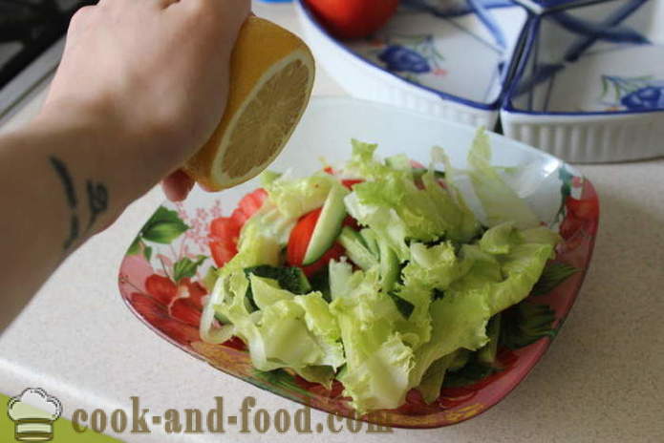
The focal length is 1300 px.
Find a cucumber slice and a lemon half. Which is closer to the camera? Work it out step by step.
Cucumber slice: pixel (327, 224), depth ≈ 59.0 cm
Lemon half: pixel (256, 105), depth ≈ 51.7 cm
Compare the depths: 51.7 < 59.0
Answer: lemon half
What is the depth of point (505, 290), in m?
0.55
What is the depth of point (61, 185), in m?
0.46
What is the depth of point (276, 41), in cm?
51.6
